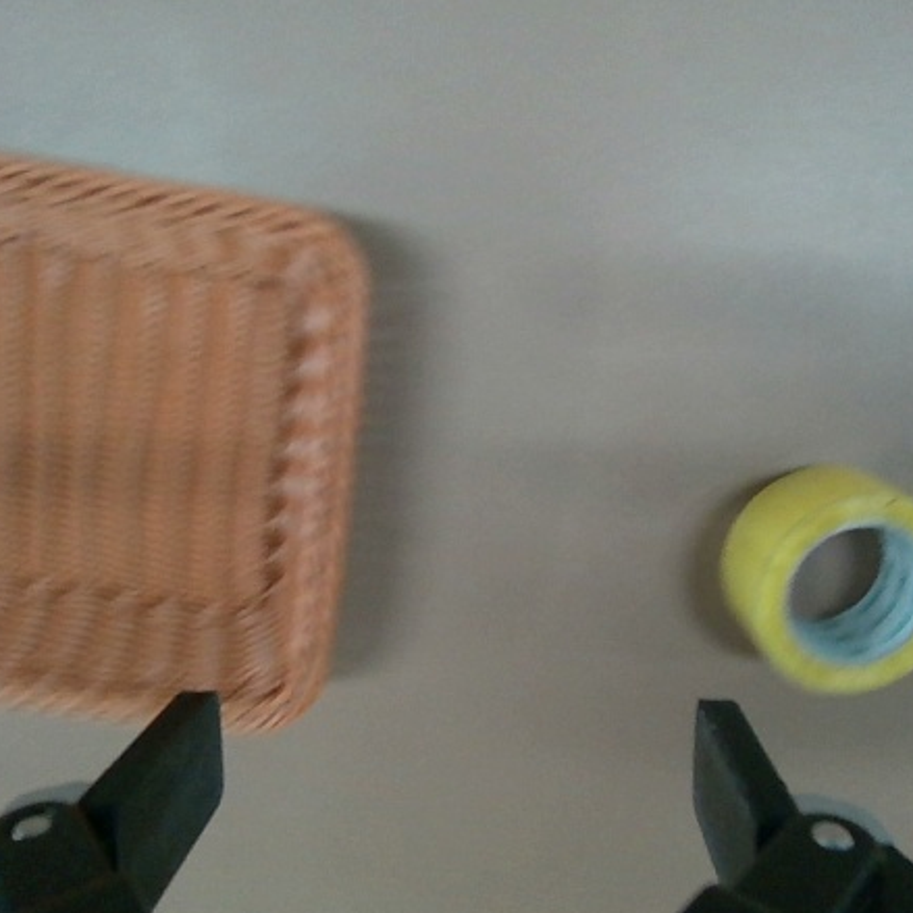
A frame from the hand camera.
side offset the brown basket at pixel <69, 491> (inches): 8 to the left
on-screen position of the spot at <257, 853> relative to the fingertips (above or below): below
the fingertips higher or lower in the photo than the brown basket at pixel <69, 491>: lower
